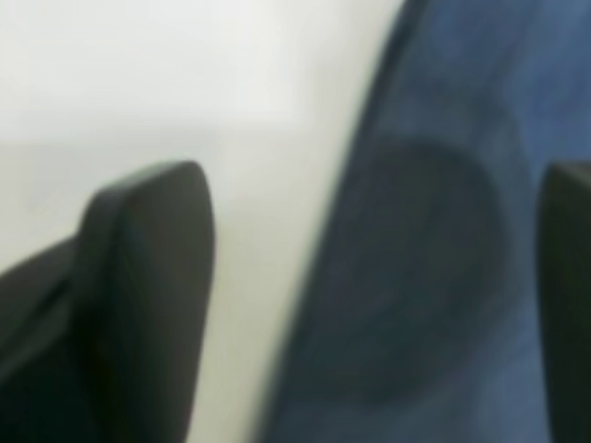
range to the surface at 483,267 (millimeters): 122
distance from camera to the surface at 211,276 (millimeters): 119
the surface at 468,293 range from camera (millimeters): 122
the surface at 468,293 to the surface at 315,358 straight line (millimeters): 28
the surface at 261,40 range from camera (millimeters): 123
